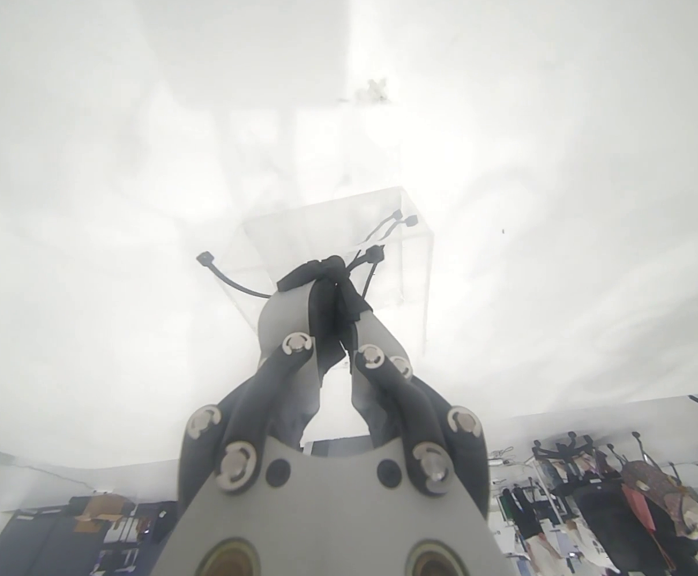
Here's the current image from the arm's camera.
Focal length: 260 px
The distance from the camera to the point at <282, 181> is 12.6 centimeters.
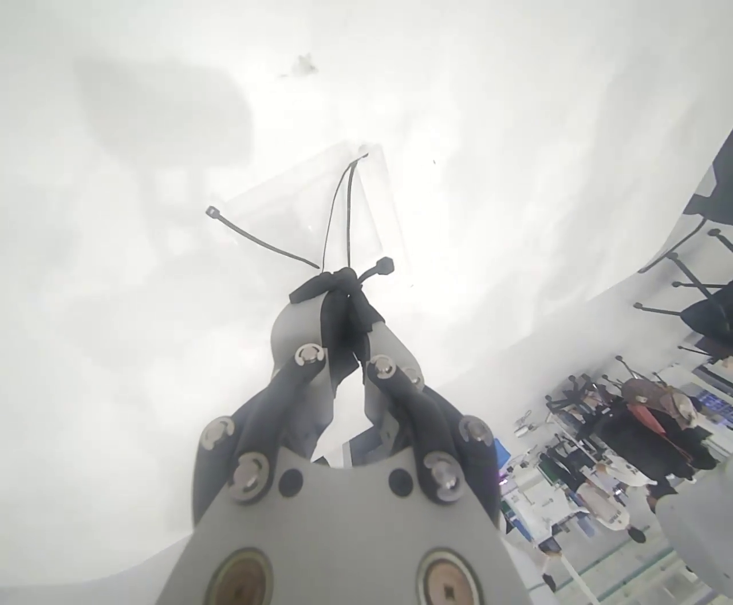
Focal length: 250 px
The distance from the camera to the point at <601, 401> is 293.6 centimeters.
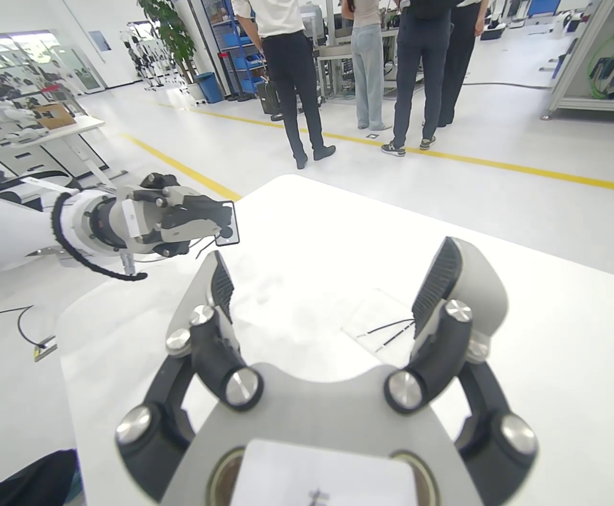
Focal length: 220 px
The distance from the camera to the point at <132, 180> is 244.2 centimeters.
